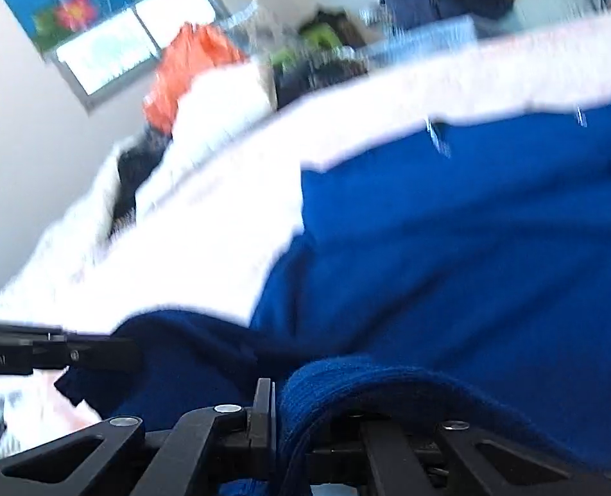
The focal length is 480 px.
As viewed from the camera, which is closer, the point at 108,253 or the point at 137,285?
the point at 137,285

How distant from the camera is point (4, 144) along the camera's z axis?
207.1 centimetres

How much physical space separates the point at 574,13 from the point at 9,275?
288.9 centimetres

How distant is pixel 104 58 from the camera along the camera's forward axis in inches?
93.48

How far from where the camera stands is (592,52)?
0.56 meters

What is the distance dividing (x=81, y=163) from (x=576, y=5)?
248.7 centimetres

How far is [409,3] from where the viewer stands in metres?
1.81

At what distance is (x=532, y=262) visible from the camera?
32.0cm

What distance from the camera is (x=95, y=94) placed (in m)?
2.36

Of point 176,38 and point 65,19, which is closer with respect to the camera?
point 176,38

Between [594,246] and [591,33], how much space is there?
0.55m

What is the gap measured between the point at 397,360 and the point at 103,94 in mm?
2539

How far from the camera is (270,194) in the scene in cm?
73.7

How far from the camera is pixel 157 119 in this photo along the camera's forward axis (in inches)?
55.78

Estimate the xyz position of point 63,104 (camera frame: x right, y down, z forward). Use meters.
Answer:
(-1.275, -0.785, 2.250)

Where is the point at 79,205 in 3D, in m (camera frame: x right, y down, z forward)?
(-0.781, -0.158, 1.541)

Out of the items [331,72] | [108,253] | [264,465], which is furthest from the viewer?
[331,72]

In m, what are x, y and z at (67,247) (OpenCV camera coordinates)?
(-0.682, -0.009, 1.262)

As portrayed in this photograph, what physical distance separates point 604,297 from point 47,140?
2550mm

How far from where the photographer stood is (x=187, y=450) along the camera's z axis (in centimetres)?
7.6

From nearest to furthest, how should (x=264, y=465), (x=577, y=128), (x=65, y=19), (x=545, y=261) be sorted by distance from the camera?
(x=264, y=465) → (x=545, y=261) → (x=577, y=128) → (x=65, y=19)

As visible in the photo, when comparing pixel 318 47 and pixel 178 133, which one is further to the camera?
pixel 318 47

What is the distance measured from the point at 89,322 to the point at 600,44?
2.955 ft
